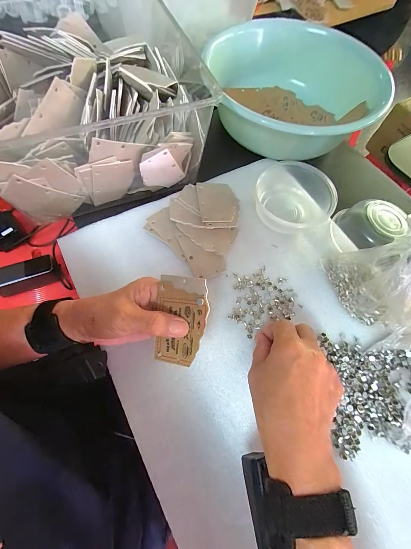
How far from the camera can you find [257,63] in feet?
1.637

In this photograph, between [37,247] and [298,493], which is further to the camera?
[37,247]

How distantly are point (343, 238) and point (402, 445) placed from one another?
262mm

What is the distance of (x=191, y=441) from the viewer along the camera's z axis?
26.8 centimetres

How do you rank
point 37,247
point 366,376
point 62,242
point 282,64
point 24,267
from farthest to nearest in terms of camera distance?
point 37,247, point 24,267, point 282,64, point 62,242, point 366,376

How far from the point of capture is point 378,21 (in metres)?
0.984

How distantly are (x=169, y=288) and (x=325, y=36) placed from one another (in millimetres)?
520

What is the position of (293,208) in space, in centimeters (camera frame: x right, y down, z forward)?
(13.7, -10.2, 39.4)

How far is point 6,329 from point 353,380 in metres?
0.382

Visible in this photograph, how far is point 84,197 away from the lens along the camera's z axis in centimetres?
35.6

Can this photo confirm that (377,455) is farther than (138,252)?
No

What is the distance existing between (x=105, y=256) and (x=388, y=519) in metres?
0.425

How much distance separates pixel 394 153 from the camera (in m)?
0.536

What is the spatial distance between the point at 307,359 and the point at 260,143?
1.152 ft

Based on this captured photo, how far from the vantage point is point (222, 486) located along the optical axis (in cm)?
25.2

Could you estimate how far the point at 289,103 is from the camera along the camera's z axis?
1.654 ft

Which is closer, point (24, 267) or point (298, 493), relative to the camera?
point (298, 493)

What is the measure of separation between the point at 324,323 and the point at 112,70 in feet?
1.570

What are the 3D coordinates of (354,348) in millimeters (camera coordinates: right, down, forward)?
(180, 90, 309)

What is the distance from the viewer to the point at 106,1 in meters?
0.575

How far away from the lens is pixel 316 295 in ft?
1.117

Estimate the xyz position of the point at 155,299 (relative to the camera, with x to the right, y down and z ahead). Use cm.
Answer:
(-5.2, 2.6, 26.3)

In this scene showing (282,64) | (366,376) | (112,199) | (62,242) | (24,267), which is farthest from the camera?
(24,267)
